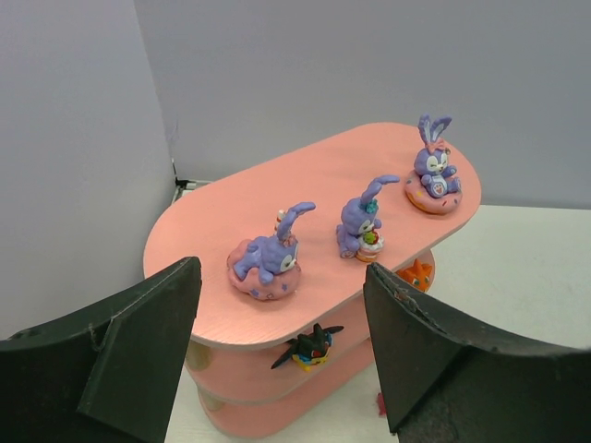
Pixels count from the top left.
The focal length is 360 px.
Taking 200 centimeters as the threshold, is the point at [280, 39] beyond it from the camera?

No

